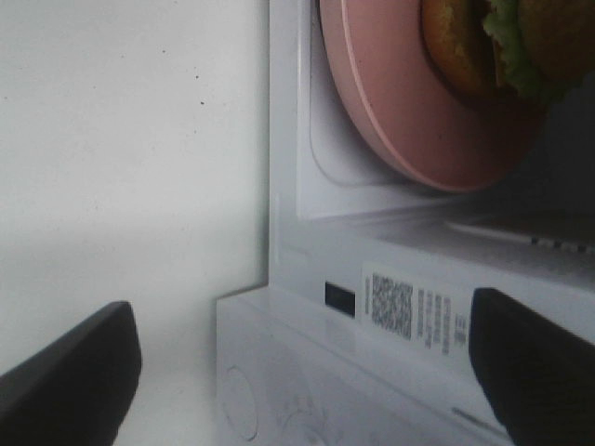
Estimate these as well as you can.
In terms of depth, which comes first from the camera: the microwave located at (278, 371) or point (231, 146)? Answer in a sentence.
Of the microwave located at (278, 371) and point (231, 146), the lower depth value goes to the microwave located at (278, 371).
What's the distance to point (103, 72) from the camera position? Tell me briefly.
Point (103, 72) lies at roughly 20.9 cm from the camera.
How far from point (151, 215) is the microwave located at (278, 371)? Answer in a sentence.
distance from the microwave located at (278, 371) to point (151, 215) is roughly 9.8 cm
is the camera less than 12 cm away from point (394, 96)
No.
